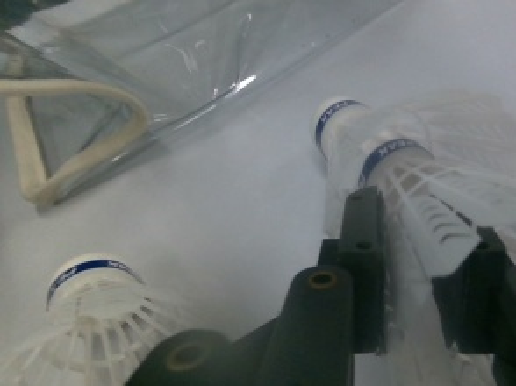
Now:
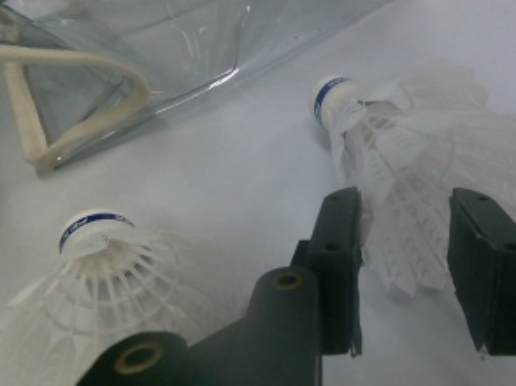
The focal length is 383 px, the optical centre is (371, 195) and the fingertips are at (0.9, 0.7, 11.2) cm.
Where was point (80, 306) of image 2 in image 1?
[69, 371]
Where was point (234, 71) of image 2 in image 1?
[238, 86]
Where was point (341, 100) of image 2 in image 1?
[346, 128]
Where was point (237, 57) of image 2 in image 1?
[240, 70]
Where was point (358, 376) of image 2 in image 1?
out of view
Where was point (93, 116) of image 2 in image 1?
[92, 145]
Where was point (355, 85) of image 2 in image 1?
[363, 109]
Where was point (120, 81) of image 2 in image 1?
[119, 106]
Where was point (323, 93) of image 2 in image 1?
[326, 118]
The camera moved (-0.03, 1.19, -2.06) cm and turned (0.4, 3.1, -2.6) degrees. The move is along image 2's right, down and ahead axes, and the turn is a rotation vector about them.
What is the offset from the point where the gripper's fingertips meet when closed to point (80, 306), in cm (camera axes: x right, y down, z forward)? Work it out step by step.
Match in image 1: (69, 371)
Lens distortion: small
Without the rotation = (69, 371) rotated by (-0.4, -3.1, 2.6) degrees = (24, 368)
Disparity in y = 368 - 306 = 62 px
Pixels from centre = 368 - 195 = 173 px
Depth = (focal length * move down - pixels from centre * move ahead) / disparity = (383 * 1.19 - 173 * (-2.06)) / 62 = (455.77 - (-356.38)) / 62 = 812.15 / 62 = 13.1 cm
Right of the camera = (x - centre x) * depth / focal length = (80 - 371) * 13.1 / 383 = -10.0 cm
Down from the camera = (y - centre y) * depth / focal length = (306 - 195) * 13.1 / 383 = 3.8 cm
Offset = (right, down, depth) - fingertips = (-10.0, 3.8, 13.1) - (0.9, 0.7, 11.2) = (-10.9, 3.1, 1.9) cm
Between the fingers? no
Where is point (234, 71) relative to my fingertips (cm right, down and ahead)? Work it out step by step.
Match in image 1: (238, 86)
Lens distortion: small
Without the rotation = (238, 86) rotated by (-0.4, -3.1, 2.6) degrees = (220, 80)
Disparity in x = 220 - 234 = -14 px
Pixels from centre = 220 - 371 = -151 px
Depth = (focal length * move right - pixels from centre * move ahead) / disparity = (383 * (-0.03) - (-151) * (-2.06)) / (-14) = (-11.49 - 311.06) / (-14) = -322.55 / (-14) = 23.0 cm
Right of the camera ~ -8.3 cm
Down from the camera ~ -7.6 cm
Offset = (right, down, depth) - fingertips = (-8.3, -7.6, 23.0) - (0.9, 0.7, 11.2) = (-9.2, -8.3, 11.8) cm
Between the fingers? no
